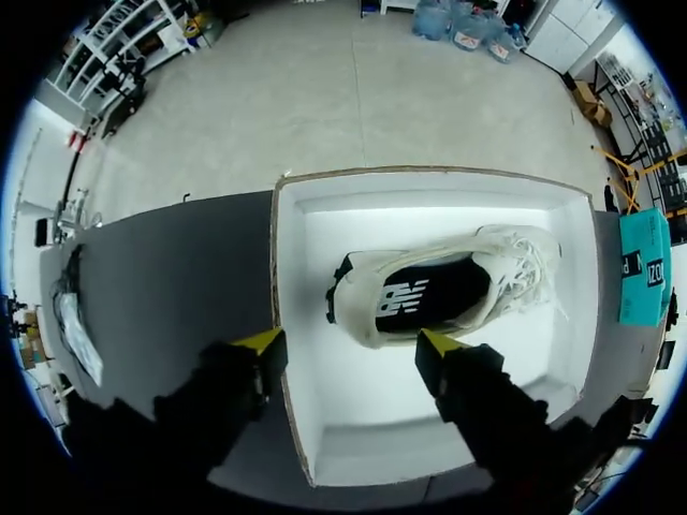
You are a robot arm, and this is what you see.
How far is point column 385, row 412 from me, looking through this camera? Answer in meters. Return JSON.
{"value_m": 0.235}
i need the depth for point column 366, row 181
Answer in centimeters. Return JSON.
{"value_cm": 17.6}
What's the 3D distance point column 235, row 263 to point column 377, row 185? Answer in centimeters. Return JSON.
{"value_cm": 19.4}
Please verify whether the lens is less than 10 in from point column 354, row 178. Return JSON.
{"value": true}
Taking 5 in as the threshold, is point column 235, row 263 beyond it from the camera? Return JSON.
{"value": true}
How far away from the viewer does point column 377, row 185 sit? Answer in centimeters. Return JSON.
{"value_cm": 18.4}
